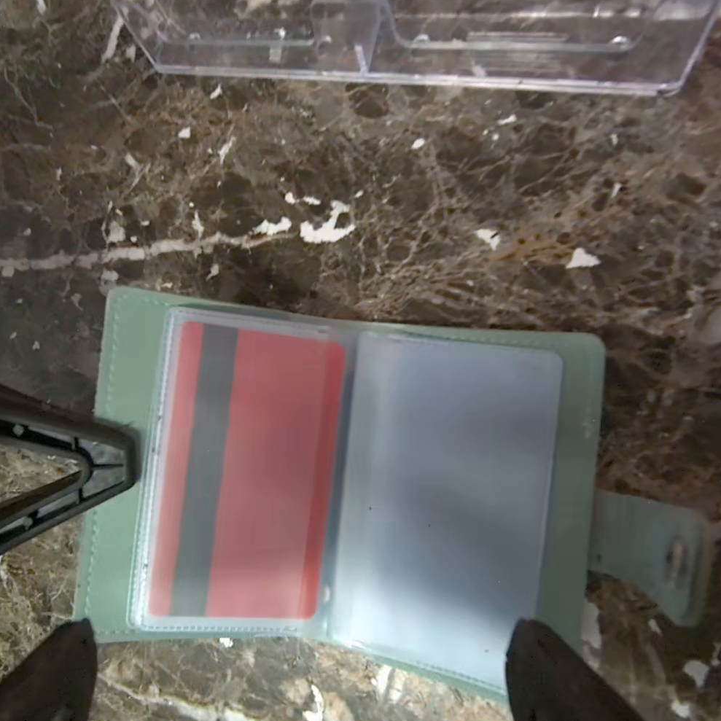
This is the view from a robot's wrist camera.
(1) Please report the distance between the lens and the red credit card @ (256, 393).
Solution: roughly 15.7 cm
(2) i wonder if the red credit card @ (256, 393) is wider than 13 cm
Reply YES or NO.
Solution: NO
